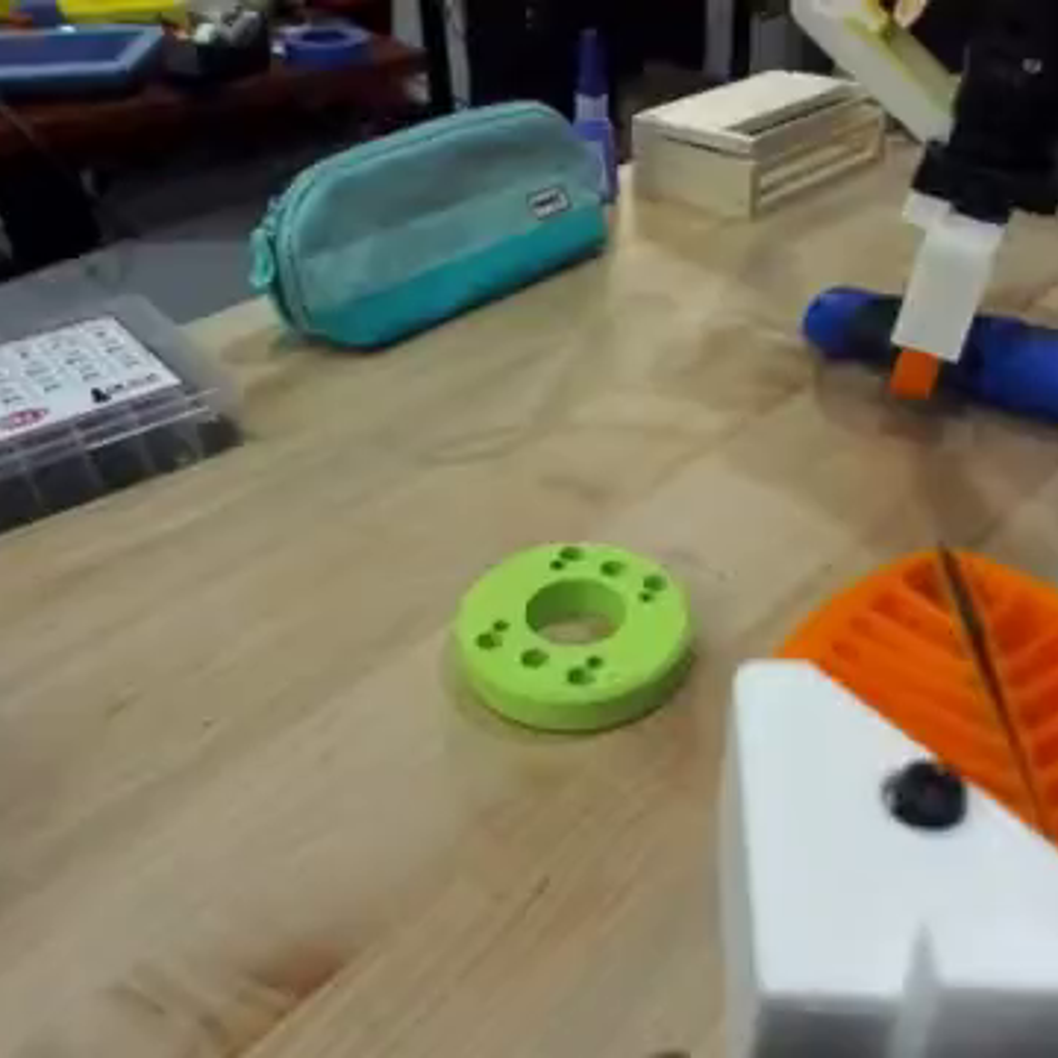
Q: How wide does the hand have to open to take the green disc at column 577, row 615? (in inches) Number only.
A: 3.4
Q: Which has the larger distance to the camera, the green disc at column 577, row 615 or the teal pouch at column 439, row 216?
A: teal pouch
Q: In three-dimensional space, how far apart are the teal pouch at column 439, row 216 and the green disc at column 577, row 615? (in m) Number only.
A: 0.316
